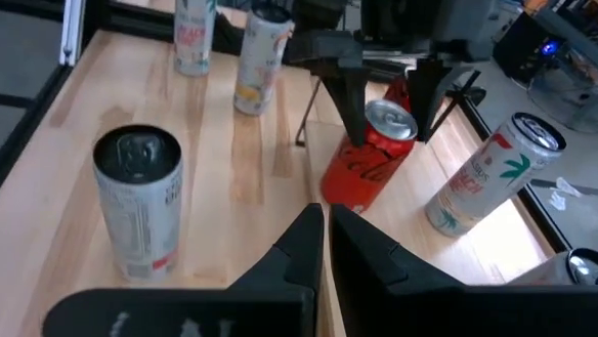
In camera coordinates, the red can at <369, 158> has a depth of 31.2 centimeters.
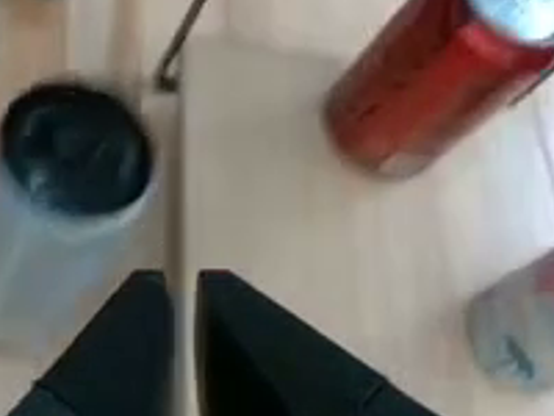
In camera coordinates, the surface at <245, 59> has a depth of 48.2 centimeters.
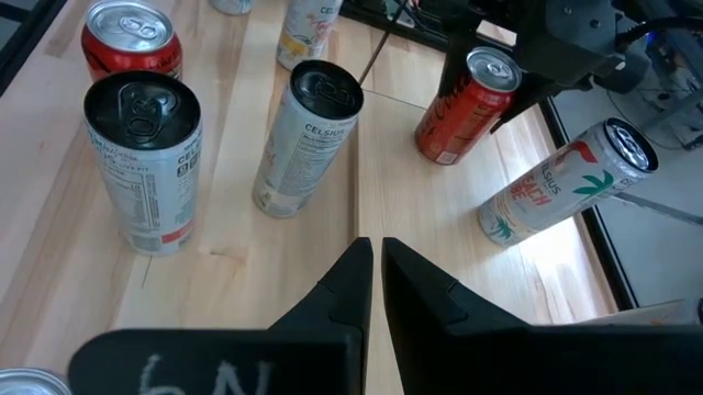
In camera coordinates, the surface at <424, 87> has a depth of 56.1 centimeters.
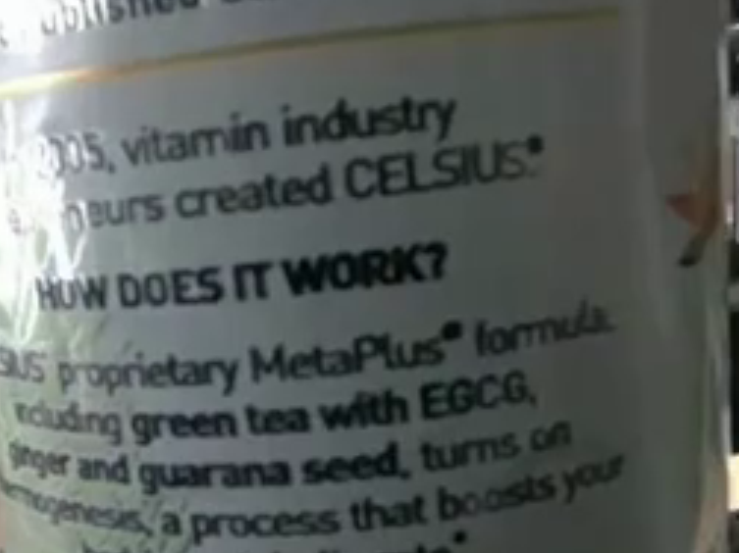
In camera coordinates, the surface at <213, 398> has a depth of 5.6 centimeters.
